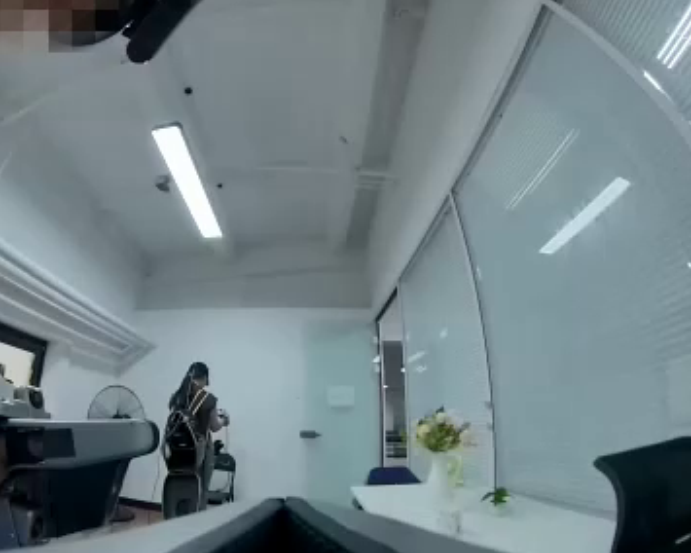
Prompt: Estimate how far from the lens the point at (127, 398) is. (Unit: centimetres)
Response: 230.2 centimetres

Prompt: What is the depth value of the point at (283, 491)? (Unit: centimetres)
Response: 241.3 centimetres

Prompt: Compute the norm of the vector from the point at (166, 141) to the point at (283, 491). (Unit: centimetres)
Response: 326.8 centimetres

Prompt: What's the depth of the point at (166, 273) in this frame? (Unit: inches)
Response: 135.4 inches

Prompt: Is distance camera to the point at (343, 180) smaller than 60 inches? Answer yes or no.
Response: no

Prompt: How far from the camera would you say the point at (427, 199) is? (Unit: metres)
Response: 2.113 metres

